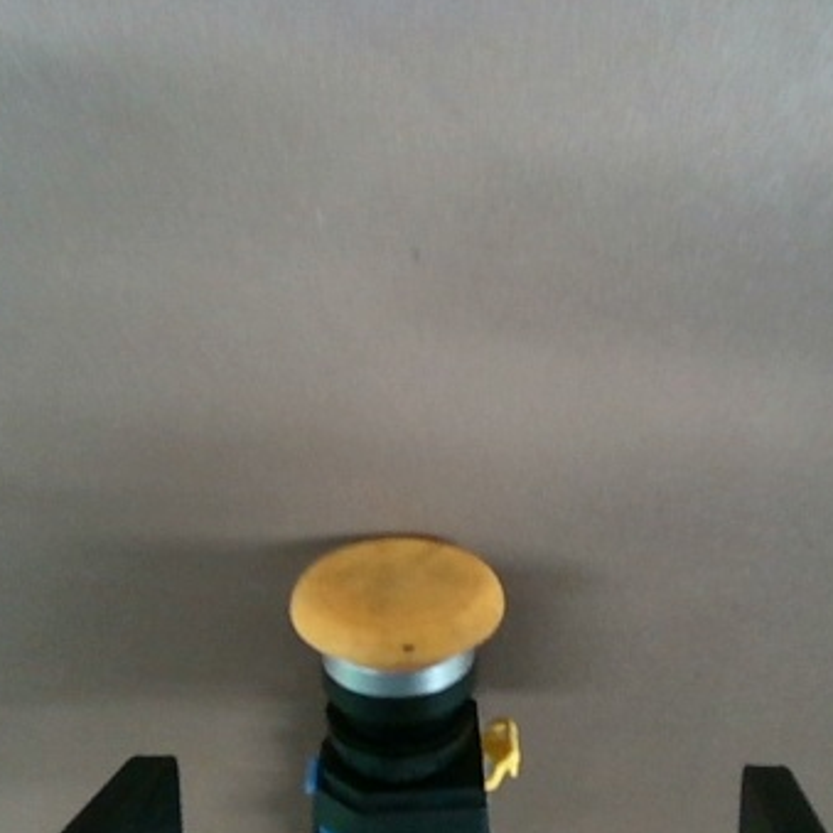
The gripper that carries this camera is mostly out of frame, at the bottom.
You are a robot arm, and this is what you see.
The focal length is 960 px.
- How does the arm need to move the fingertips, in the gripper frame, to reach the button at pixel (396, 762)? In millimetres, please.
- It needs 13 mm to the left, 4 mm up and 14 mm forward.
